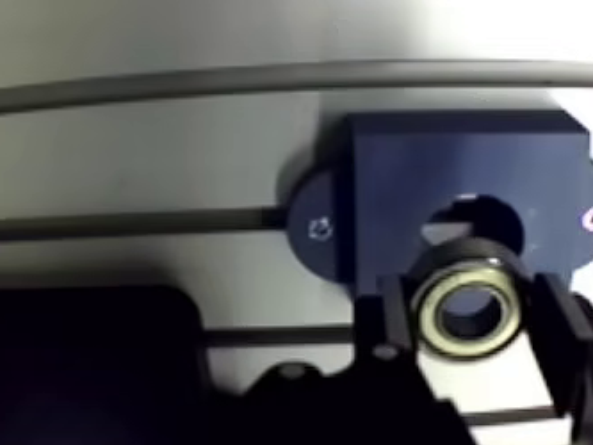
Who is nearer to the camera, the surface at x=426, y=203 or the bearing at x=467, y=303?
The bearing at x=467, y=303

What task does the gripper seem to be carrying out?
It seems to be lining up a bearing with the round hole in a dark blue block, either to insert it or after taking it out.

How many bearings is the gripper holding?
Just one

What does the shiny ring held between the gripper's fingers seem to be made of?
It seems to be made of metal.

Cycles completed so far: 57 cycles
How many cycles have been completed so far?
57 cycles have been completed so far.

